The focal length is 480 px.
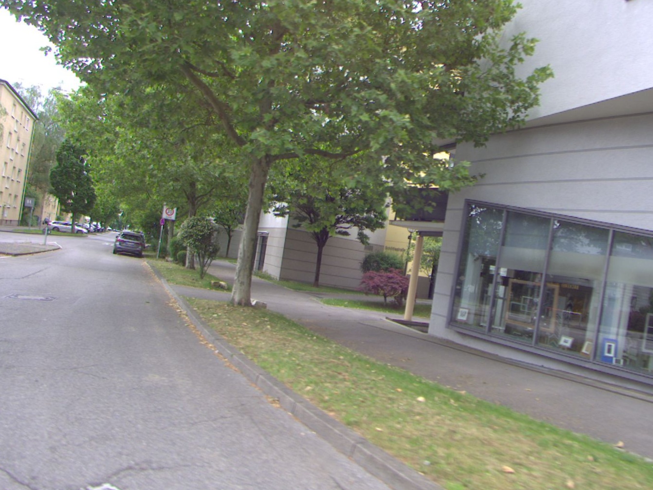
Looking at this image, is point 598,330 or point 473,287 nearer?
point 598,330

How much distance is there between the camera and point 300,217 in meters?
28.9

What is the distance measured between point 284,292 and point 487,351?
11.6m

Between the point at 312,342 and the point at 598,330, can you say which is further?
the point at 598,330

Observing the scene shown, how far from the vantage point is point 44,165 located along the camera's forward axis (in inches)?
2847

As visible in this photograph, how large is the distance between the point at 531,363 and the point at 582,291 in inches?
318

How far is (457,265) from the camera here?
1228 centimetres

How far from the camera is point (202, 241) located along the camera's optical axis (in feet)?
62.8

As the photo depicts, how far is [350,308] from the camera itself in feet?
62.0

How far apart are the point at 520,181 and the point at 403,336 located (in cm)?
472

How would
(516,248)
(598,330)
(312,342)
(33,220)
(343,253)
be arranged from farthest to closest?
1. (33,220)
2. (343,253)
3. (516,248)
4. (598,330)
5. (312,342)

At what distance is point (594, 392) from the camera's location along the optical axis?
26.0 feet

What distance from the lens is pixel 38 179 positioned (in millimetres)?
70474

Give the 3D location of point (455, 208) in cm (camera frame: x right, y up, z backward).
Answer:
(361, 99, -1315)

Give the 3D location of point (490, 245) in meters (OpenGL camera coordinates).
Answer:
(4.18, -0.03, -11.82)

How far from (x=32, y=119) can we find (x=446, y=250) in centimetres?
6298

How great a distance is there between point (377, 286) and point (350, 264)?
31.7 ft

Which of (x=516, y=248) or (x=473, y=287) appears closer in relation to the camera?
(x=516, y=248)

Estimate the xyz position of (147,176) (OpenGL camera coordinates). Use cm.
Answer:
(-689, 256, -1936)

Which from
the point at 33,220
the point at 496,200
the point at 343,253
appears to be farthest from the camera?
the point at 33,220

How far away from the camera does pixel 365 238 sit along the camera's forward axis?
2492 centimetres

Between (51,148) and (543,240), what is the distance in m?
76.7

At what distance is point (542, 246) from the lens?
1063 centimetres
